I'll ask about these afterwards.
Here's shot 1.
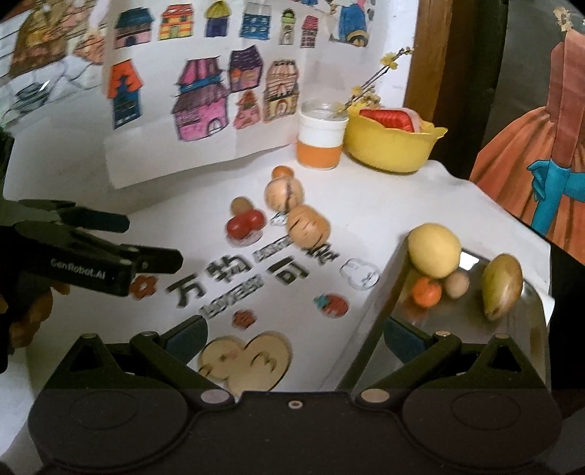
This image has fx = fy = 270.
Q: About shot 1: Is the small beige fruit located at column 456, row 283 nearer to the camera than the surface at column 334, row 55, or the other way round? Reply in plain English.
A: From the camera's viewpoint, the closer of the surface at column 334, row 55 and the small beige fruit located at column 456, row 283 is the small beige fruit located at column 456, row 283.
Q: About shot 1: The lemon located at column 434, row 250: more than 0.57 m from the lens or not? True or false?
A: False.
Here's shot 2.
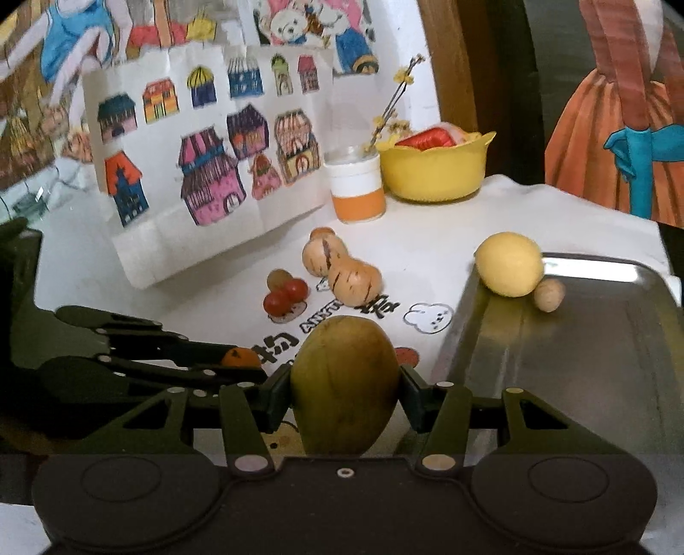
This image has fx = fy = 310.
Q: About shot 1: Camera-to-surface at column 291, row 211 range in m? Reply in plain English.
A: The camera's distance to the surface at column 291, row 211 comes out to 0.280 m.
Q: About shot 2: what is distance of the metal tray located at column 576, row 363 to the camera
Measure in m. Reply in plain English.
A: Seen from the camera, the metal tray located at column 576, row 363 lies at a depth of 0.176 m.
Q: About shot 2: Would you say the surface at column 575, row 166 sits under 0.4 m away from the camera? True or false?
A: False.
